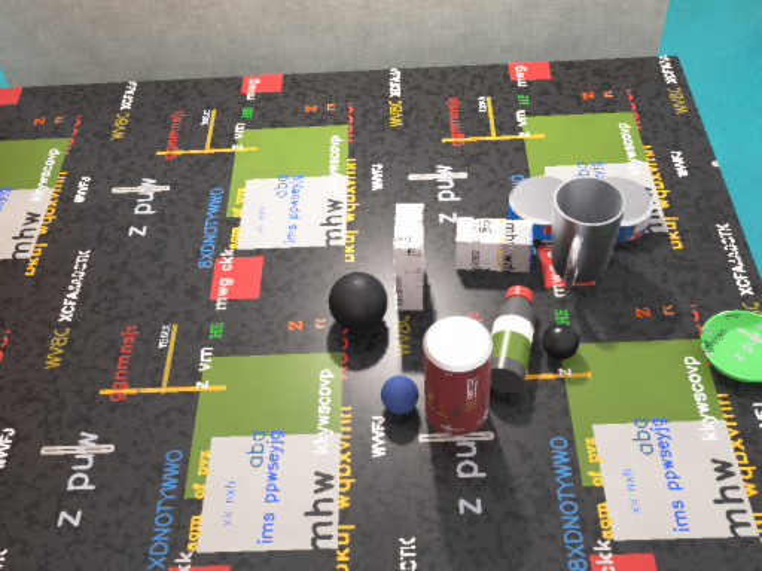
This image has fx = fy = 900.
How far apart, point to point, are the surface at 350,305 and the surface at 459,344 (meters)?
0.167

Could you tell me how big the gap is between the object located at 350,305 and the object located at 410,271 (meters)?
0.011

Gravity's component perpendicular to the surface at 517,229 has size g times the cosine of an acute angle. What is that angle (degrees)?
0

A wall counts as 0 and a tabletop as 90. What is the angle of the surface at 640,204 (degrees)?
89

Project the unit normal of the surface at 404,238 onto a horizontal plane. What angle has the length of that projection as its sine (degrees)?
0

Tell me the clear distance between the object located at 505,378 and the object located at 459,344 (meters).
0.006

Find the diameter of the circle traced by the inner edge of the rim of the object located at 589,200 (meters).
0.073

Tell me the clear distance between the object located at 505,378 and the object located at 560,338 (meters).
0.010

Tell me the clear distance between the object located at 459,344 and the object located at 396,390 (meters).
0.007

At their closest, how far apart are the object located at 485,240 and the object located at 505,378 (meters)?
0.051

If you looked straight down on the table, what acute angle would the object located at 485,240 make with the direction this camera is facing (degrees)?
80

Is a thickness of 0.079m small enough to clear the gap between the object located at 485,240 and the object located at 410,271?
No

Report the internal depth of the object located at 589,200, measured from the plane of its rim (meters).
0.101

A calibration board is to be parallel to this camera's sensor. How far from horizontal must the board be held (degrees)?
41

